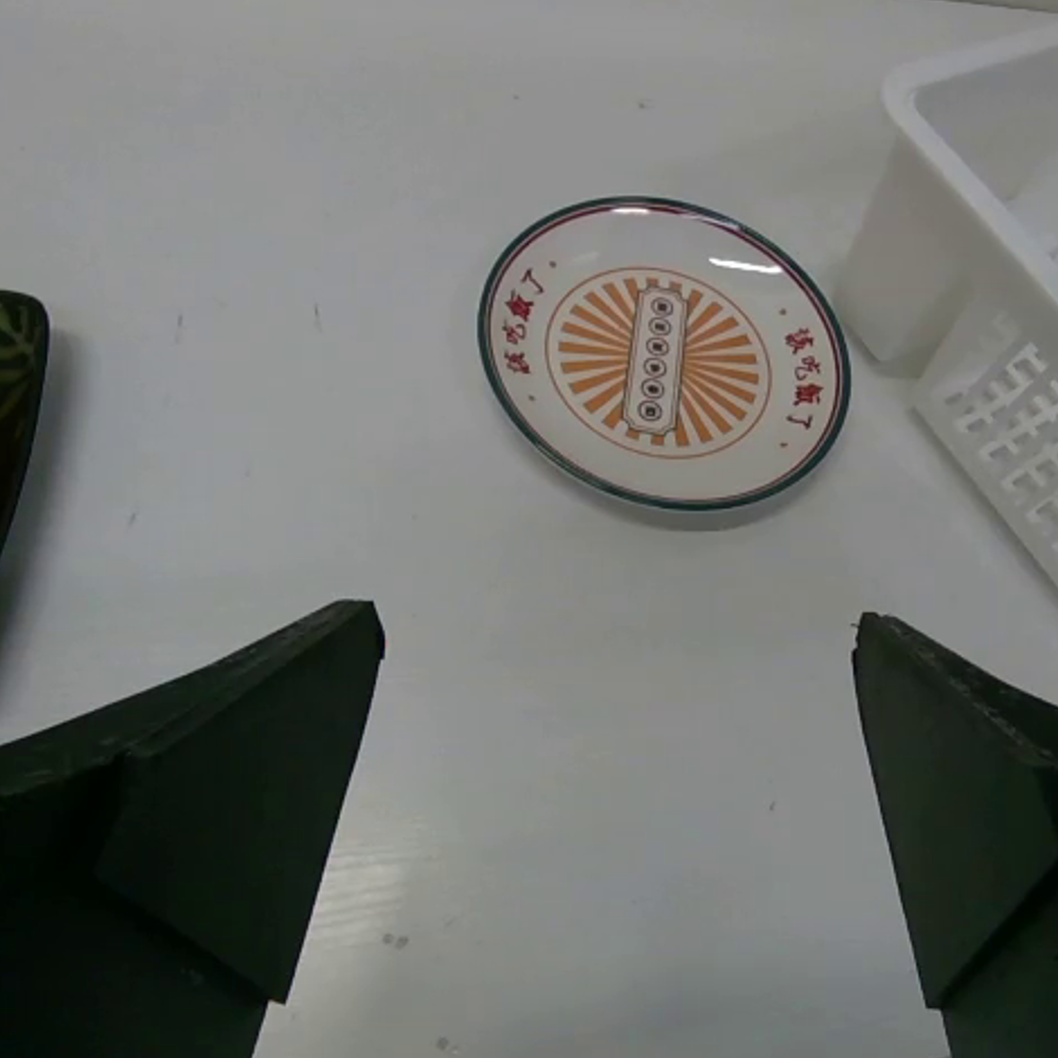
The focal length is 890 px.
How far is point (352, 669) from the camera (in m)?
0.140
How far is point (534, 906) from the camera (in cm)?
35.1
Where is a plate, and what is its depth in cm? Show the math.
Location: (662, 352)
Edges: (494, 269), (834, 439)
Apparent size = sqrt((834 - 494)^2 + (439 - 269)^2) = 380 px
Physical size: about 19.9 cm
Depth = focal length * physical size / apparent size = 890 * 19.9 / 380 = 46.6 cm
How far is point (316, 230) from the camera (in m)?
0.470
